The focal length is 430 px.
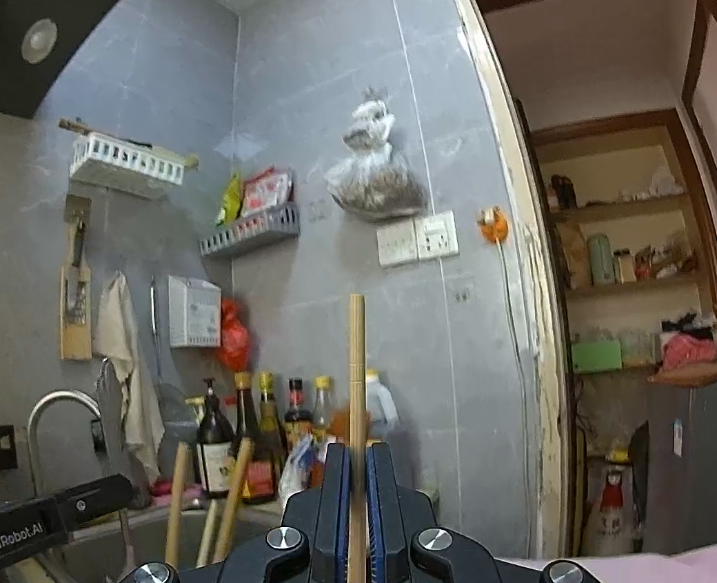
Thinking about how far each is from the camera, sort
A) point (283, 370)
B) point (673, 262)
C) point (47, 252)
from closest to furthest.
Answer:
point (47, 252), point (283, 370), point (673, 262)

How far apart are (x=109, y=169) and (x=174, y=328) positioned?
1.289 feet

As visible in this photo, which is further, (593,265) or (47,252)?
(593,265)

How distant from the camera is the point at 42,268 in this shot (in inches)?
26.59

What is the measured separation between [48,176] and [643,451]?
2045 millimetres

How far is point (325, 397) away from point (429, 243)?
0.40m

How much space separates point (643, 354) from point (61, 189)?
7.080 feet

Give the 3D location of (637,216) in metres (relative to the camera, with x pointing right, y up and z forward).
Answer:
(1.381, 0.417, 1.766)

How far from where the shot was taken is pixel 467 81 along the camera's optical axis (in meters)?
0.85

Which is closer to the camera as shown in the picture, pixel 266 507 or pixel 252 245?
pixel 266 507

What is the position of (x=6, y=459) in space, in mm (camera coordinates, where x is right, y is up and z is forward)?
(-608, -265, 497)

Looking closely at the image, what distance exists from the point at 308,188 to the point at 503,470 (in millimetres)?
777

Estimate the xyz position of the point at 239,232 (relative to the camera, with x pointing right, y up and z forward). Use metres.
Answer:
(-0.282, 0.144, 0.983)

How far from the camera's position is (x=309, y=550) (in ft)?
0.24

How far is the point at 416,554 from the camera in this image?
0.07 meters

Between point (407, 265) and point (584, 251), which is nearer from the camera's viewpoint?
point (407, 265)

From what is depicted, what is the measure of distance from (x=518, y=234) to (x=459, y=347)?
246 mm

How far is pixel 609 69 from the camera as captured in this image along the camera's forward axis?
168.9 centimetres

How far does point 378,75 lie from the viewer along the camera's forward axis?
0.97 meters

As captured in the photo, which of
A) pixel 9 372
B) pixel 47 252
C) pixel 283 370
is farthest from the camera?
pixel 283 370

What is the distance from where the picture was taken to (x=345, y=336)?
0.92 m

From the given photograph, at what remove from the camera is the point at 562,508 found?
65.6 centimetres

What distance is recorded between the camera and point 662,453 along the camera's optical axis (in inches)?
40.05
